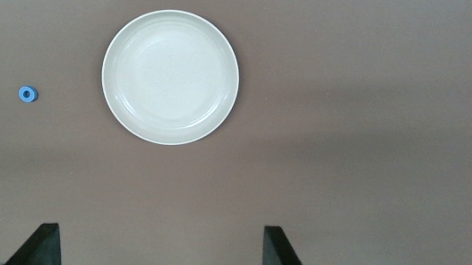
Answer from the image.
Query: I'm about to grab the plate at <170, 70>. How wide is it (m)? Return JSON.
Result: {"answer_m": 0.197}
